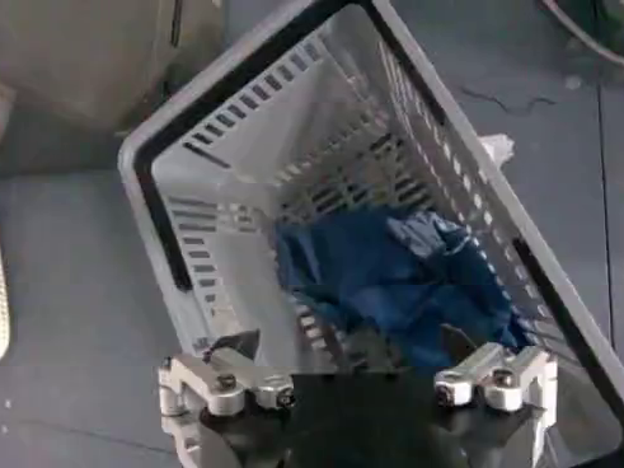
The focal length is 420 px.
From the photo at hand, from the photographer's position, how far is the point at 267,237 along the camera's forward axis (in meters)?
0.67

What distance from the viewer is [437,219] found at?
568mm

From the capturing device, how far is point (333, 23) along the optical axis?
433 millimetres

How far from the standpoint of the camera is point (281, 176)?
2.174 feet

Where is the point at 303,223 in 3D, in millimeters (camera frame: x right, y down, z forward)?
(-13, -17, 679)

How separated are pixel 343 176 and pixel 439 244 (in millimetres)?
194

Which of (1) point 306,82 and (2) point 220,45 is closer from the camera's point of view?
(1) point 306,82

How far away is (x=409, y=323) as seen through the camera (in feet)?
1.79

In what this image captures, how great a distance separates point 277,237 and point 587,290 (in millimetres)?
435

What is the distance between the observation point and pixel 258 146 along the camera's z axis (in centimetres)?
58.2

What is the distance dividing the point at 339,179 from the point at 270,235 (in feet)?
0.46

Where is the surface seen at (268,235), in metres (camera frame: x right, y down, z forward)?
(-0.067, 0.003, 0.669)

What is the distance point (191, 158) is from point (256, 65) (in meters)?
0.15

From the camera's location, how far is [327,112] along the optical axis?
57.9 centimetres

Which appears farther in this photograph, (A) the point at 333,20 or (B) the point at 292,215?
(B) the point at 292,215

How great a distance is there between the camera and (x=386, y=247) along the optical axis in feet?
1.93
